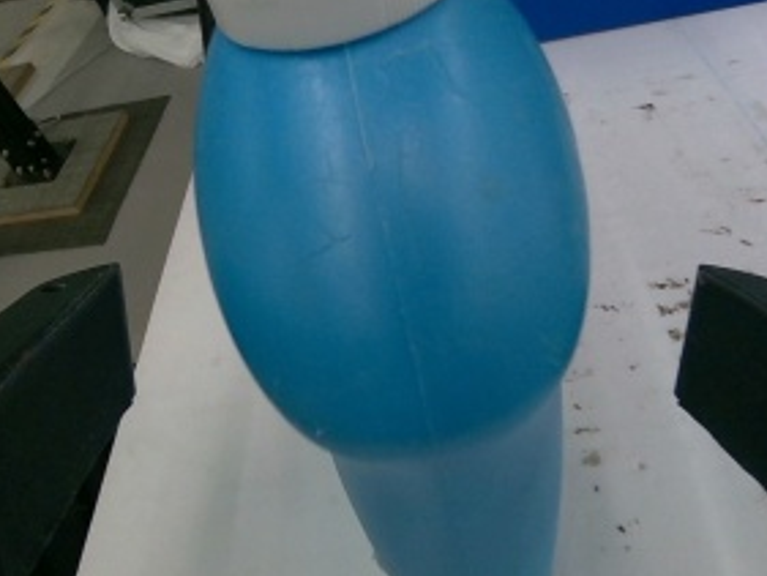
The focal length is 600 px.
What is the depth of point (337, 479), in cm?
21.4
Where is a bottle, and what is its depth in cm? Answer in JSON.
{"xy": [386, 227], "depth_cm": 6.5}
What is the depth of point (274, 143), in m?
0.07
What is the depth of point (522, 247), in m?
0.07
